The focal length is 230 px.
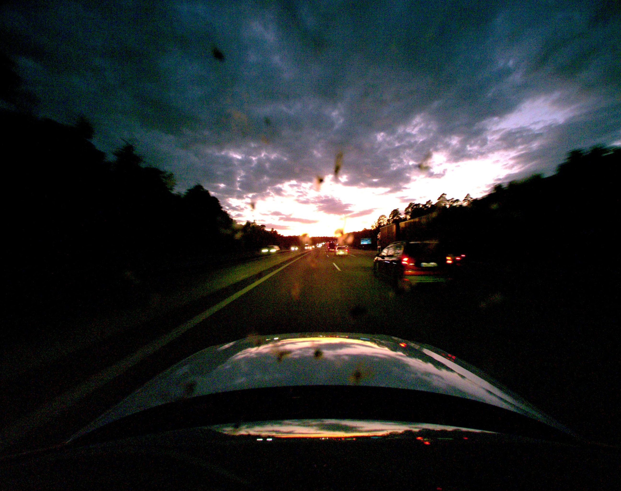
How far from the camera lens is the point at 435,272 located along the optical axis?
246 inches

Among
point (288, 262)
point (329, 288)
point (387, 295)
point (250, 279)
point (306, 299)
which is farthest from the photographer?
point (288, 262)

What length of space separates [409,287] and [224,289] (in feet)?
20.8

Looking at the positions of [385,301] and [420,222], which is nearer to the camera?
[385,301]

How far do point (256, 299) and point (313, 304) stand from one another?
1800 millimetres

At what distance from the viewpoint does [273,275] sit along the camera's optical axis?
40.6 feet

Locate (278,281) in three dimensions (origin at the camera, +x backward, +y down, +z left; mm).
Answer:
(-10385, 1625, 1647)

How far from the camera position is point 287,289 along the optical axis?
823 cm

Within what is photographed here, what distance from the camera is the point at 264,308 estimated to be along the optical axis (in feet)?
18.9

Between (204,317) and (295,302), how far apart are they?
2278mm

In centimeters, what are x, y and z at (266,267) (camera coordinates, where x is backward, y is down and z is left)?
(-1561, 155, 327)

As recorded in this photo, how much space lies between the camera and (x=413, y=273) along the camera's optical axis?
6625 millimetres

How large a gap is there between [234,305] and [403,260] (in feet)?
17.4

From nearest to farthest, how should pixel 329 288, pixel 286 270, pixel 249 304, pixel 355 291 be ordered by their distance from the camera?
pixel 249 304 → pixel 355 291 → pixel 329 288 → pixel 286 270

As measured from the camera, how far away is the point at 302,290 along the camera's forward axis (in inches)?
315

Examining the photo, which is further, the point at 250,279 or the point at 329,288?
the point at 250,279

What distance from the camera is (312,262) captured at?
901 inches

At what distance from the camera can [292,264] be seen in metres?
20.6

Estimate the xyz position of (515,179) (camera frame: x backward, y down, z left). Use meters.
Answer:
(-51.75, -14.11, -44.79)

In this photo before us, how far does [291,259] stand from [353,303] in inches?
881

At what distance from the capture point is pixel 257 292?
7916 millimetres

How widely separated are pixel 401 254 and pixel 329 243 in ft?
187

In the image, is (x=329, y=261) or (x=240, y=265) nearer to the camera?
(x=240, y=265)
